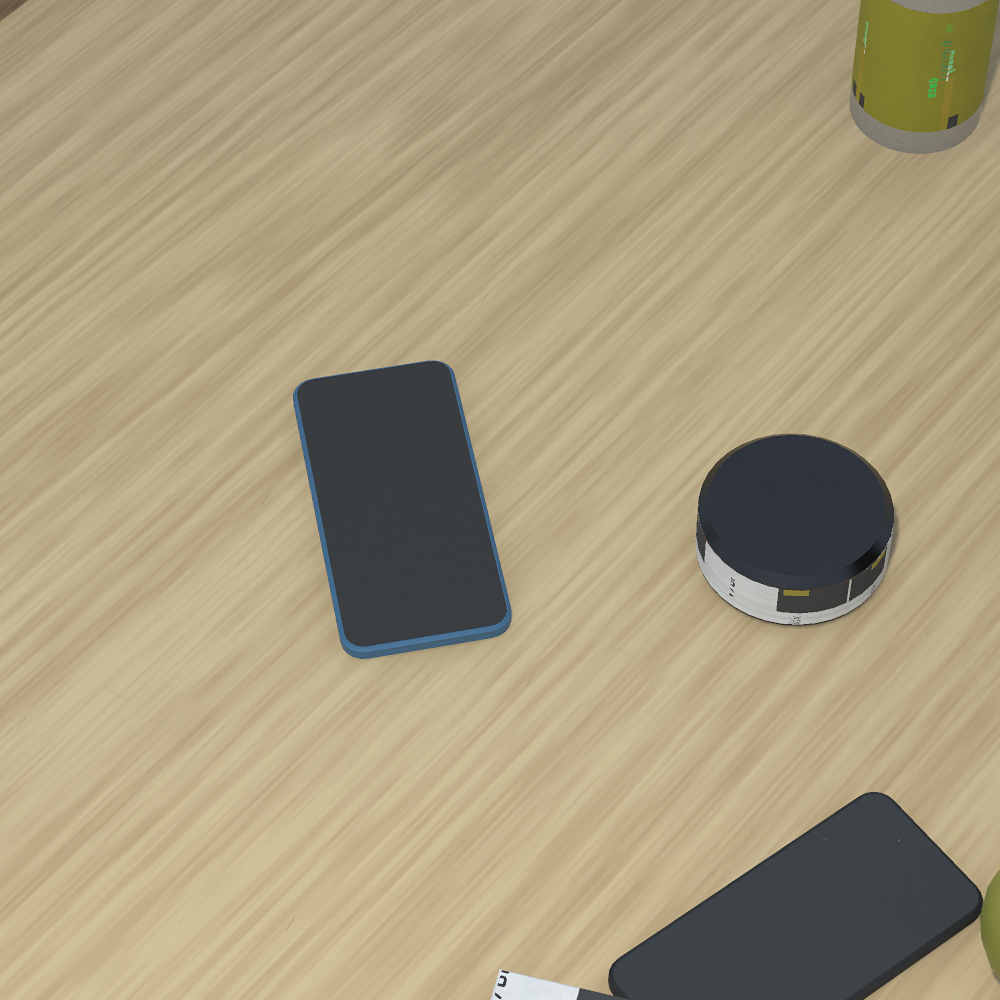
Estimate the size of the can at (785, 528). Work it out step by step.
Actual size ≈ 8.3 cm
Opposite edges: (697, 522), (891, 536)
Apparent size = √((891 - 697)² + (536 - 522)²) = 195 px
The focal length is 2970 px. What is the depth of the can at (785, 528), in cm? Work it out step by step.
Distance from the camera = focal length · actual size / apparent size = 2970 · 8.3 / 195 = 126.4 cm
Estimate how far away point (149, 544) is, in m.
1.319
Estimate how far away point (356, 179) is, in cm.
145.3
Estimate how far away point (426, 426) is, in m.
1.347
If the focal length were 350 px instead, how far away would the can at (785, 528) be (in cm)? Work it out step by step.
Distance from the camera = focal length · actual size / apparent size = 350 · 8.3 / 195 = 14.9 cm
